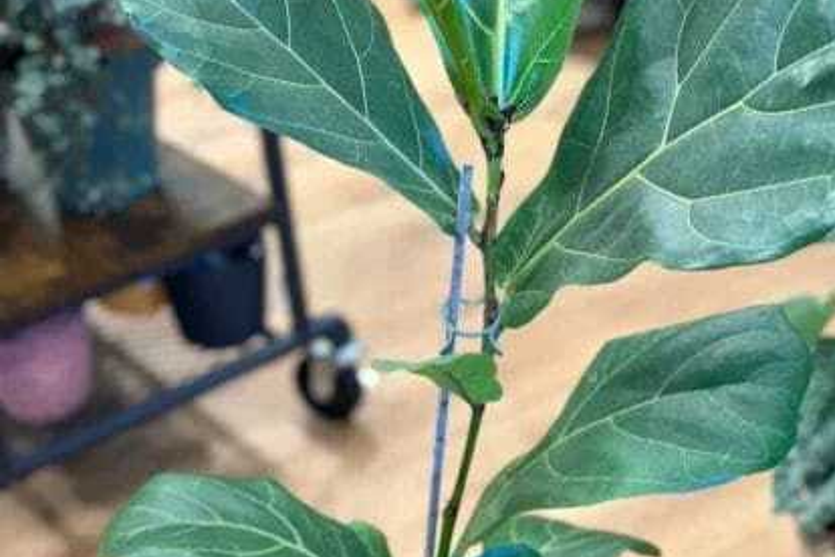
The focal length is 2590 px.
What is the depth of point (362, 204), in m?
3.635
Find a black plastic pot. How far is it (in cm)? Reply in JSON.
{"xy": [220, 295], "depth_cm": 282.4}
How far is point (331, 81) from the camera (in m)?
1.463
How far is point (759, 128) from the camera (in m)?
1.395
